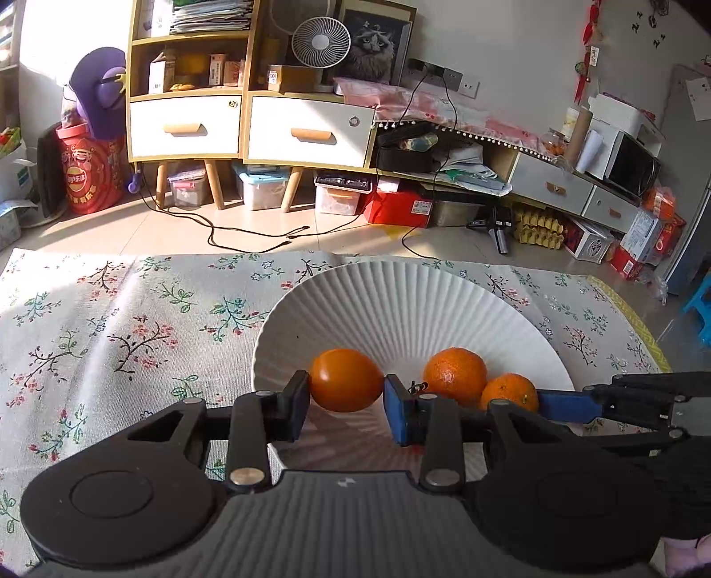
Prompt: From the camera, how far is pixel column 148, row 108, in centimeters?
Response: about 70.5 cm

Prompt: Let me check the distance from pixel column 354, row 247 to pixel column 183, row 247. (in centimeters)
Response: about 49.1 cm

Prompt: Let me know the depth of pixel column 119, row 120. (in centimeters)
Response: about 75.0 cm

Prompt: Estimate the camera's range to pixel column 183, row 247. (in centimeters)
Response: about 82.7 cm

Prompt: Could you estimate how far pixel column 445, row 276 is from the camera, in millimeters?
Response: about 253 mm

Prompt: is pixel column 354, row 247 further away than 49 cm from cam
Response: yep

